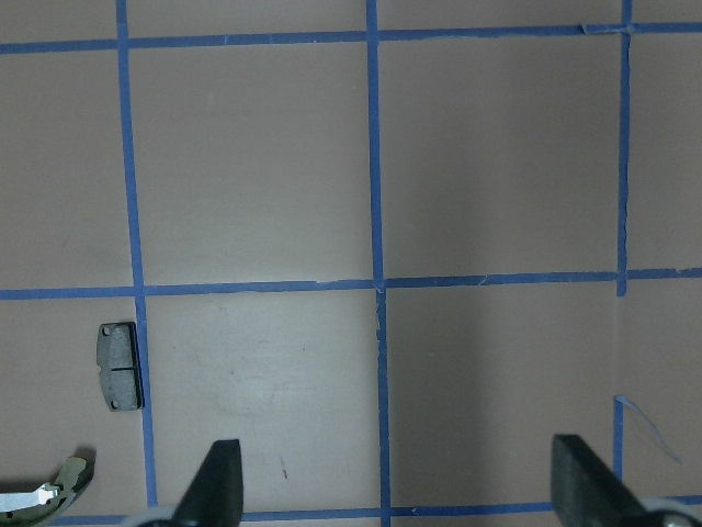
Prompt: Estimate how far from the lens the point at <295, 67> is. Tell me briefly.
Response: Roughly 19.3 inches.

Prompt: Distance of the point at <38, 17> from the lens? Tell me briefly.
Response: Around 19.1 inches.

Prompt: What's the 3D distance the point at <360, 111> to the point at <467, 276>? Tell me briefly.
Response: roughly 7.6 inches

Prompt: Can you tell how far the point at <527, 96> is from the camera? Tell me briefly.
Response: About 19.4 inches from the camera.

